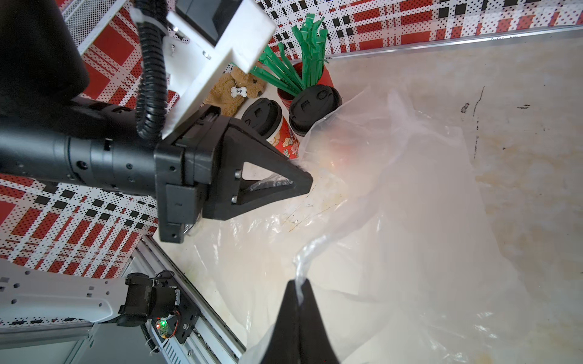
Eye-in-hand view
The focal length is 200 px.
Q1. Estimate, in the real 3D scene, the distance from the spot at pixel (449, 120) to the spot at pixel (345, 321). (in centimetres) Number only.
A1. 38.8

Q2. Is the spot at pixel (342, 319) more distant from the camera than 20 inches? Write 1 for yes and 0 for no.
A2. 0

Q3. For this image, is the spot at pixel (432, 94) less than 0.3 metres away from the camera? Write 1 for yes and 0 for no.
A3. 0

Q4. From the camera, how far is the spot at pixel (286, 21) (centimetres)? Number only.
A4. 64.3

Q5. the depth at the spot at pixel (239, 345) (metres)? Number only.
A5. 0.403

